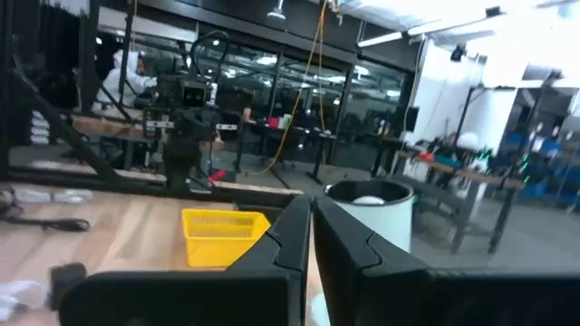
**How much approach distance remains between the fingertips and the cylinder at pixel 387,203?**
19.1 cm

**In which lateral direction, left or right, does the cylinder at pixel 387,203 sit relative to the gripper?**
right

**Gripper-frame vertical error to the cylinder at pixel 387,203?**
down 10.1 cm

